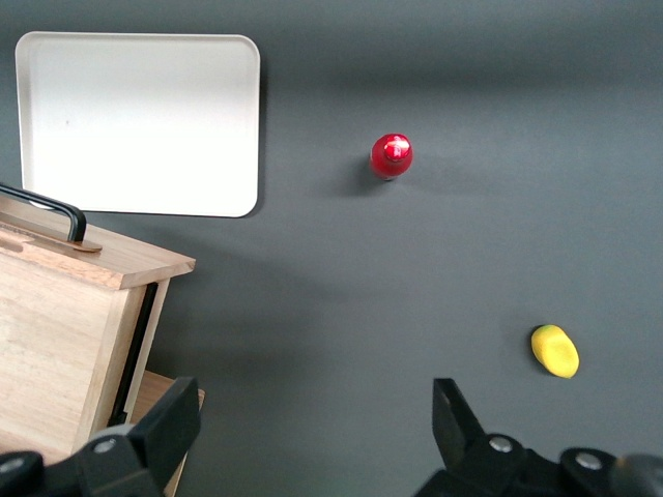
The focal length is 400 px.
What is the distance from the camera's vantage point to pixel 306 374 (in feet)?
2.111

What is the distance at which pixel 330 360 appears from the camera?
0.639 meters

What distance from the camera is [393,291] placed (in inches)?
24.50

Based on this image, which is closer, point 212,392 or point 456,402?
point 456,402

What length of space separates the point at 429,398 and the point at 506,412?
0.125 metres

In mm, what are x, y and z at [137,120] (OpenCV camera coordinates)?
(-307, -199, 612)

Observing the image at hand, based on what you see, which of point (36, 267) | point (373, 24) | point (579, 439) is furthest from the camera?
point (579, 439)

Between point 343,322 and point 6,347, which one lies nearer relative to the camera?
point 6,347

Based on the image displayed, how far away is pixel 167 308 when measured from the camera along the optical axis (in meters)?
0.643

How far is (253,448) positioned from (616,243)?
66.2cm

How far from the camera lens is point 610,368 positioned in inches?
24.38

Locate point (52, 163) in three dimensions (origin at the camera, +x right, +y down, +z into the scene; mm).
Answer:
(-449, -136, 625)

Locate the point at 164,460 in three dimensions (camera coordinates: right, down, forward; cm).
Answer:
(-5.0, 6.1, 11.4)

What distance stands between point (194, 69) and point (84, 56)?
172 mm

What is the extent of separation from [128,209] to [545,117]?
0.651m

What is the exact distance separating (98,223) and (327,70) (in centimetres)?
43.2

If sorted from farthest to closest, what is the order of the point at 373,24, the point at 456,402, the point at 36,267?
1. the point at 373,24
2. the point at 36,267
3. the point at 456,402

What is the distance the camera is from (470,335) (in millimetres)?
624

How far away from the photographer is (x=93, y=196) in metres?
0.627

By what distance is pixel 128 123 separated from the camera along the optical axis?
61.3cm

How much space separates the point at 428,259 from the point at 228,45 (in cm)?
44.2

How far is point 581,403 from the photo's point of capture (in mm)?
627

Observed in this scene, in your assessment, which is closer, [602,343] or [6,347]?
[6,347]
